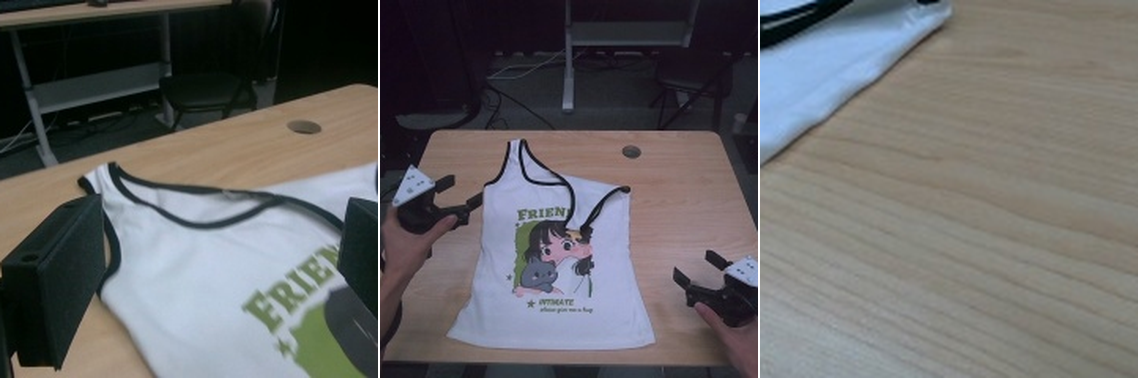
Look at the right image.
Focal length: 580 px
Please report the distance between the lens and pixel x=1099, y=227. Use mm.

Roughly 189 millimeters.

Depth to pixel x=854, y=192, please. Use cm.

Roughly 20.2 centimeters.

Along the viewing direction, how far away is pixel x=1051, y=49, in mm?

Roughly 288 millimeters.

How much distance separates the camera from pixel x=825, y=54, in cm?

Roughly 28.2 centimeters.

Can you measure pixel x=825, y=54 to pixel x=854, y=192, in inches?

Roughly 4.3 inches.

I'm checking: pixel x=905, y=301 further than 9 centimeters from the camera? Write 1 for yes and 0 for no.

1

